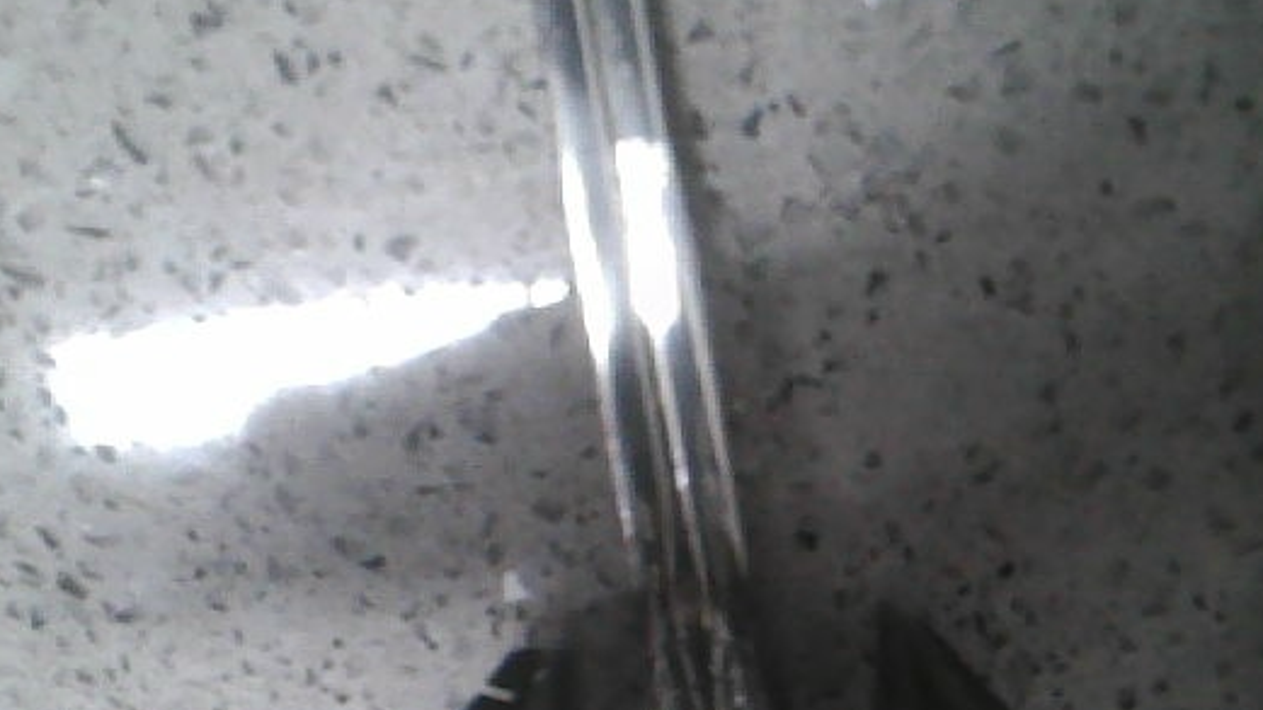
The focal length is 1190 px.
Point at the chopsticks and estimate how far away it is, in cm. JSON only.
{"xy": [670, 464], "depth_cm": 11.7}
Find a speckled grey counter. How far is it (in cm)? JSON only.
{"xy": [258, 124], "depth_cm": 10.7}
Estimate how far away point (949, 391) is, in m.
0.115
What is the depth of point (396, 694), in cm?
12.6
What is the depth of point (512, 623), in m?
0.123
